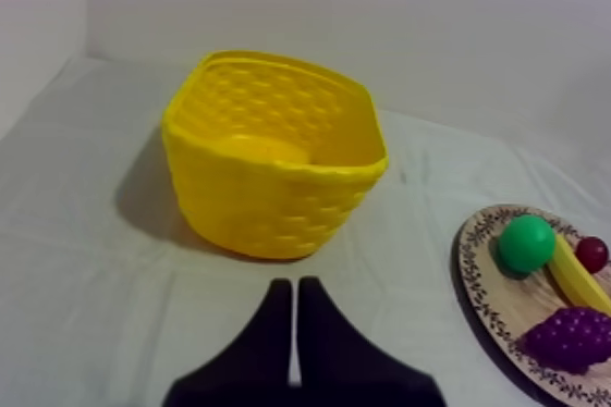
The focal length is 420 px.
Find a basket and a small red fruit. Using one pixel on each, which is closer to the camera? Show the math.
Basket: pixel (266, 205), depth ≈ 32.8 cm
Small red fruit: pixel (593, 254), depth ≈ 43.6 cm
Compare the depths: 32.8 < 43.6
Closer: basket
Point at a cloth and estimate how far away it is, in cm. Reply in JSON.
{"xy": [49, 270], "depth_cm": 32.1}
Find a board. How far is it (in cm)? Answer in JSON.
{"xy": [476, 270], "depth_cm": 41.6}
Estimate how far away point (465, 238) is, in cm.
45.3
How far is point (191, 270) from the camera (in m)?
0.359
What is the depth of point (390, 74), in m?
0.666
